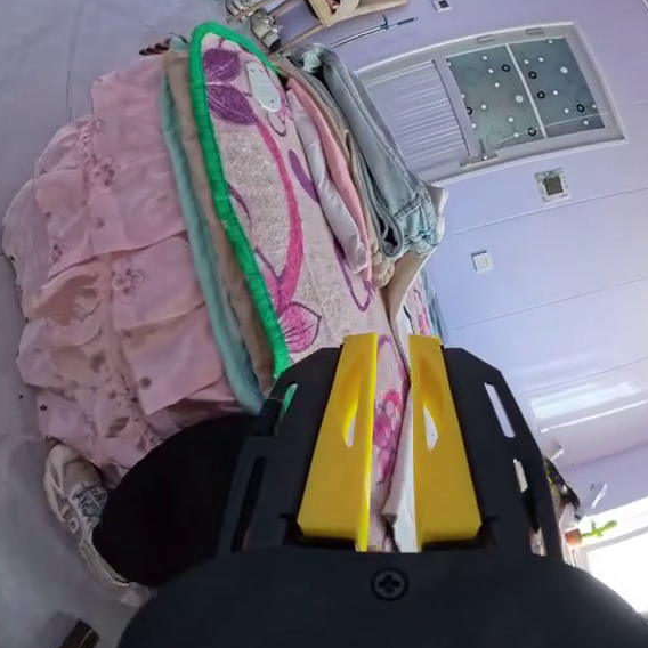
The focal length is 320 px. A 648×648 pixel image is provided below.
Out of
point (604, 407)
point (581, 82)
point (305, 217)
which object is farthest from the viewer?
point (604, 407)

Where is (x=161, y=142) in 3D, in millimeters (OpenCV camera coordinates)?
(-195, -203, 316)

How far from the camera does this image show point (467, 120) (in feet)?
5.304

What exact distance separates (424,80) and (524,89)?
2.089 ft

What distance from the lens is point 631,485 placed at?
1.348 m

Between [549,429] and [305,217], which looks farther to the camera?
[549,429]

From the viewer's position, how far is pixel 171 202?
1.072 ft

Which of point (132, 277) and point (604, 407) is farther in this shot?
point (604, 407)

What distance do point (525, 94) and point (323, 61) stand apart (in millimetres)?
1849

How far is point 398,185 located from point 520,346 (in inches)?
69.79

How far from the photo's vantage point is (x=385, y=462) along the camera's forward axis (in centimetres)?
45.1

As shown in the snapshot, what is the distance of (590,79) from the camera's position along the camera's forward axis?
1193mm

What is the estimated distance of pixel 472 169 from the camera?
1.676m

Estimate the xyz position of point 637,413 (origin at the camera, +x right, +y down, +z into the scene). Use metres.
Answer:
(2.270, 0.668, 1.540)

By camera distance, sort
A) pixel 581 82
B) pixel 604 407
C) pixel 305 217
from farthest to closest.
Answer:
pixel 604 407
pixel 581 82
pixel 305 217

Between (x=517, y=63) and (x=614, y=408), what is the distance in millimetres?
2512

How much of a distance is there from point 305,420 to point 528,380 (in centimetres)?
223.6

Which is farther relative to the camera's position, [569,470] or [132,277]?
[569,470]

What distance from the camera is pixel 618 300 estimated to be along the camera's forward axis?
4.813ft

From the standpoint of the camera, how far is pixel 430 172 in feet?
5.882

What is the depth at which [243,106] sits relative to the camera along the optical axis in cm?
33.0

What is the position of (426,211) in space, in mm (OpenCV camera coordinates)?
(171, -198, 518)

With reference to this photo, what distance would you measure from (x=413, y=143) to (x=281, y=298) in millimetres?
1909
